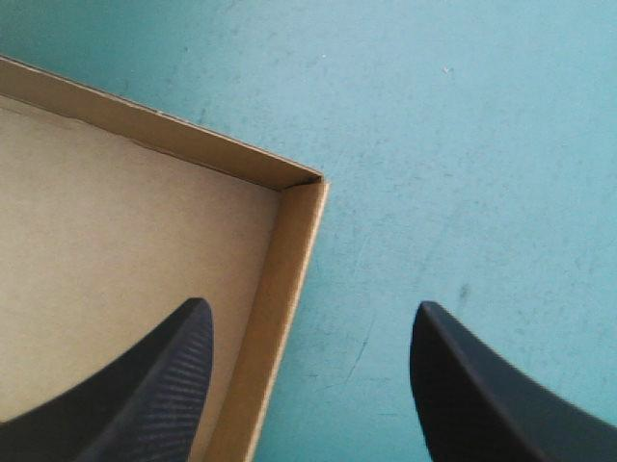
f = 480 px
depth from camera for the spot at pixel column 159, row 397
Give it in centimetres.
8.3 centimetres
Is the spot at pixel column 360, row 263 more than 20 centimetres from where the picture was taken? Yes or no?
Yes
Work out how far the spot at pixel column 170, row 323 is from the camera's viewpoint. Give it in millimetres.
103 millimetres
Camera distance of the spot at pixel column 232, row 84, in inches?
13.2 inches
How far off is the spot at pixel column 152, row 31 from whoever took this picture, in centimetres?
32.6 centimetres
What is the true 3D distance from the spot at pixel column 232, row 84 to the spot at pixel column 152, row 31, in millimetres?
63 millimetres
